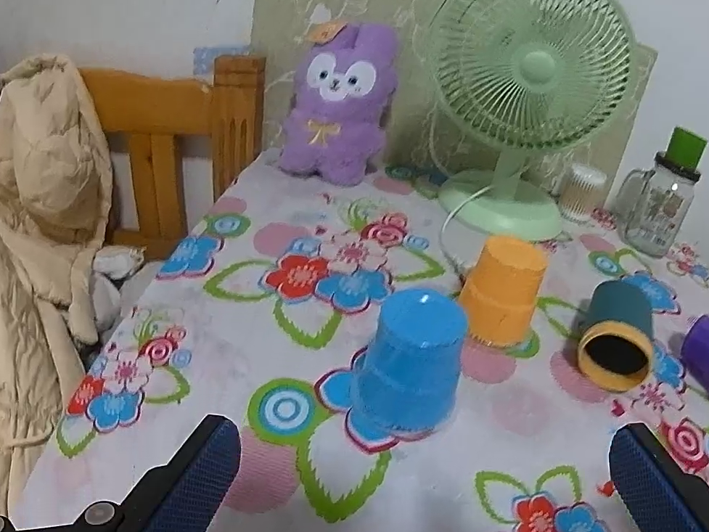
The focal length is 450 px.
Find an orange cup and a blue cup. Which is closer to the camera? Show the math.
Orange cup: at (498, 297), depth ≈ 34.6 cm
Blue cup: at (406, 379), depth ≈ 26.1 cm
Comparison: 26.1 < 34.6
Closer: blue cup
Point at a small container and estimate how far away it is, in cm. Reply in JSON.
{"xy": [660, 208], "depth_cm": 55.4}
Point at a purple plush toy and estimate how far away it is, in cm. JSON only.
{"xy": [345, 80], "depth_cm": 51.7}
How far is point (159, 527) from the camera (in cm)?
6.5
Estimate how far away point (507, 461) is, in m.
0.284
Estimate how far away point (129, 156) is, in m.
0.606
